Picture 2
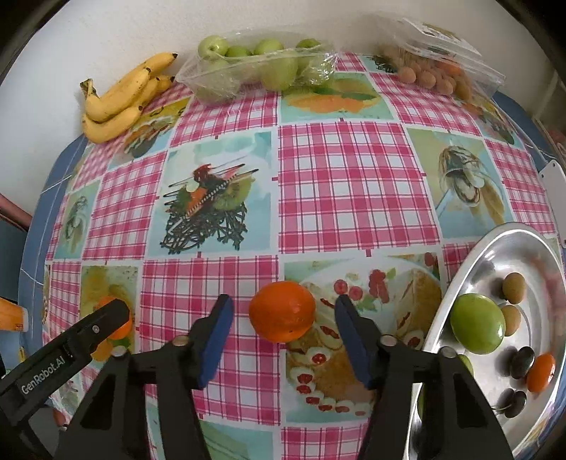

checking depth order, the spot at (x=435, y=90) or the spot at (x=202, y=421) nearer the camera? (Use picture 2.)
The closer one is the spot at (x=202, y=421).
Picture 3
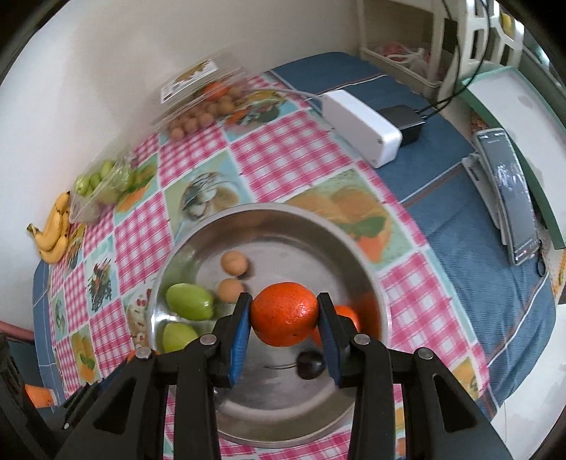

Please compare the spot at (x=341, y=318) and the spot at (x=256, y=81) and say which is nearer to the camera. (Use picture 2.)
I'd say the spot at (x=341, y=318).
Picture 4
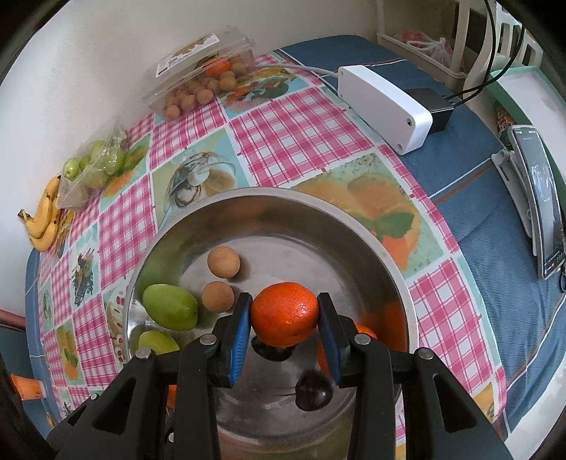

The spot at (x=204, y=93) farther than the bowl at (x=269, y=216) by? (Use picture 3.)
Approximately 4.2 centimetres.
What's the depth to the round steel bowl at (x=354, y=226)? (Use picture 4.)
It's about 13.0 centimetres away.
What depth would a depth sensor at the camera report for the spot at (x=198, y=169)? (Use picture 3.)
Looks like 27.8 centimetres.
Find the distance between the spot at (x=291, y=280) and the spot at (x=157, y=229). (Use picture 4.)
About 15.7 centimetres.
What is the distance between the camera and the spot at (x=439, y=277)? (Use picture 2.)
It's about 12.3 centimetres away.
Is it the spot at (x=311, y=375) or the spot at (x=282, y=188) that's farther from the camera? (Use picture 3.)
The spot at (x=282, y=188) is the farther one.
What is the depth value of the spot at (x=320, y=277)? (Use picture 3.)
Somewhere near 19.5 centimetres.
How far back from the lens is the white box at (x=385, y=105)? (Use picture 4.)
About 15.2 centimetres from the camera.
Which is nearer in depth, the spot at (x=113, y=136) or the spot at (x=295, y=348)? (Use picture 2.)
The spot at (x=295, y=348) is nearer the lens.
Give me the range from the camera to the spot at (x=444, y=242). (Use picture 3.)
About 17.8 centimetres.
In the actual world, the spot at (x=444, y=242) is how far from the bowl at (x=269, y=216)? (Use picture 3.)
I'd say 18.3 centimetres.
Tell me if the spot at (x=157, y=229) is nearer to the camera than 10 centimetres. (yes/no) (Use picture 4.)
no
